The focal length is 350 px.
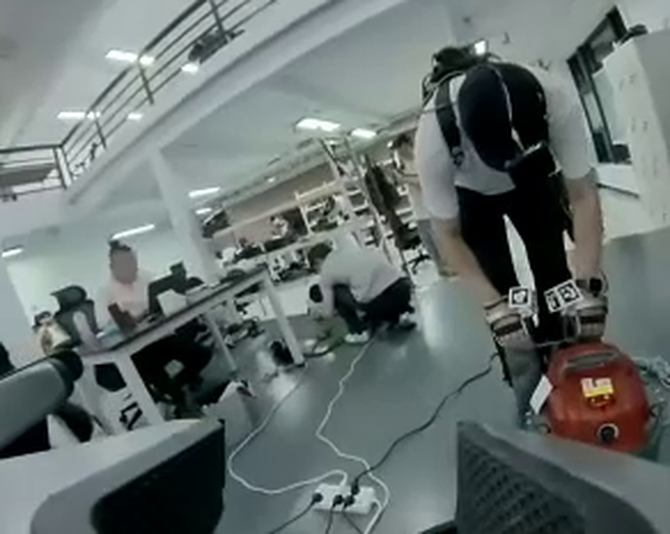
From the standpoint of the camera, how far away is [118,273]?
2216 mm

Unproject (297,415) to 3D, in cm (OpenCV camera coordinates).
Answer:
(-20.3, 80.4, 178.9)

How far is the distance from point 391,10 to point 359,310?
242.9 centimetres

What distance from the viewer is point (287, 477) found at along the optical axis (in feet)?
4.374

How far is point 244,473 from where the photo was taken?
1.439m

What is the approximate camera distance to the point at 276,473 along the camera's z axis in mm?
1382

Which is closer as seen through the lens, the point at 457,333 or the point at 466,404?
the point at 466,404

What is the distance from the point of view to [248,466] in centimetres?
148.3

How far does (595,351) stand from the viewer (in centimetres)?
70.9

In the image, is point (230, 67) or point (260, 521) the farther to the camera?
point (230, 67)

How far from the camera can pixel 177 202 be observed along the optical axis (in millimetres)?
3873

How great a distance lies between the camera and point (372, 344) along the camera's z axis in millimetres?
2313

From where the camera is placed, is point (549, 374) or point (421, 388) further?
point (421, 388)

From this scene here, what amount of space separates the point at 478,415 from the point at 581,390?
726mm

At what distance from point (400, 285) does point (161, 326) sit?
4.784ft

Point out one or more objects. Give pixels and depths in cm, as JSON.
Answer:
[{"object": "vacuum cleaner", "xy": [593, 397], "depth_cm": 62.1}]

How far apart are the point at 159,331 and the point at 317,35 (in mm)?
2662

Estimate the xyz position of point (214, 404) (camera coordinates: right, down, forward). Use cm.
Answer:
(-64.3, 74.1, 174.6)
